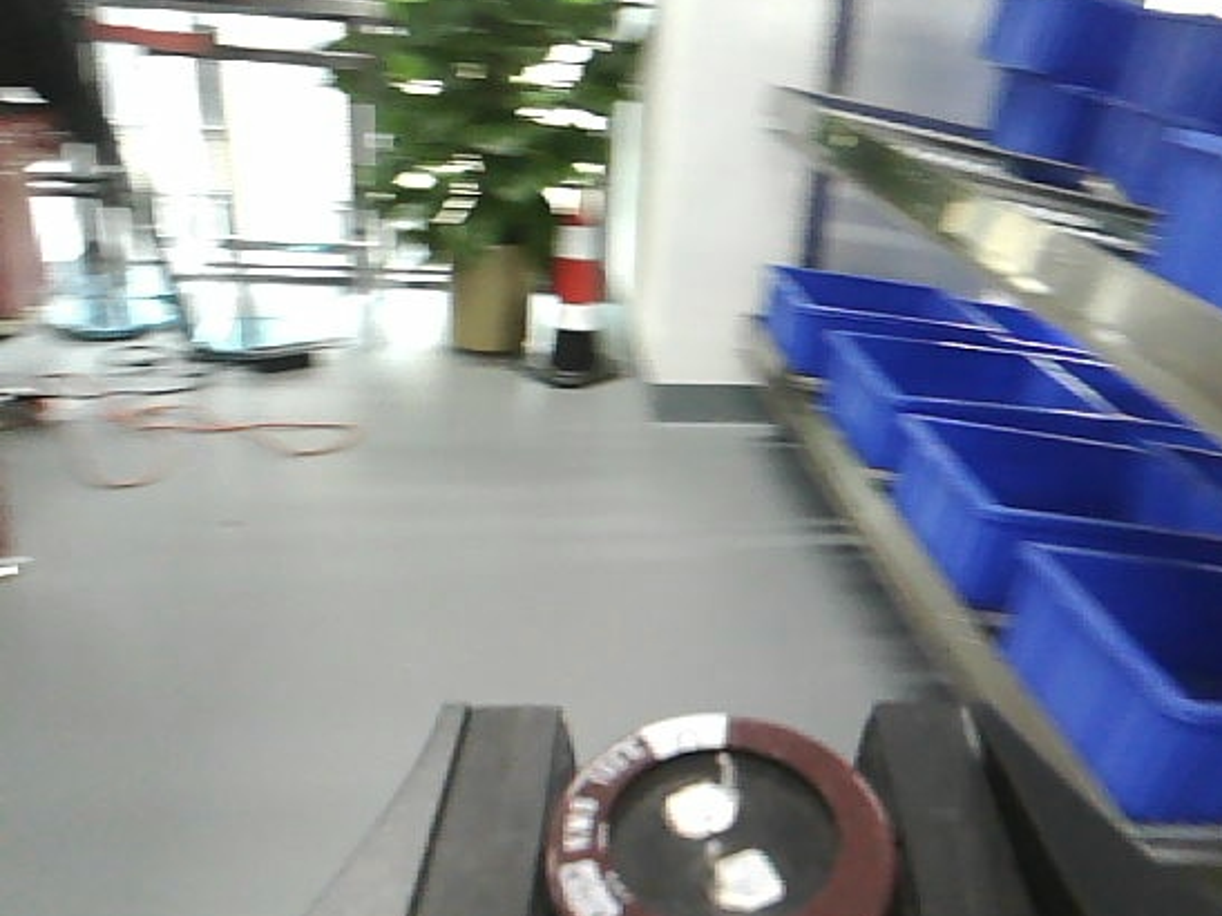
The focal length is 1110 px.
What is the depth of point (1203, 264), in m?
1.136
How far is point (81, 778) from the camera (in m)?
1.616
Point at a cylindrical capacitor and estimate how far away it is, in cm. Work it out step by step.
Pixel: (722, 850)
Edges: (550, 885), (892, 885)
Apparent size = 892 − 550 = 342 px
True size ≈ 3.0 cm
Depth = focal length × true size ÷ apparent size = 1110 × 3.0 ÷ 342 = 9.7 cm
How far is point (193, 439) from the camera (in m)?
2.739
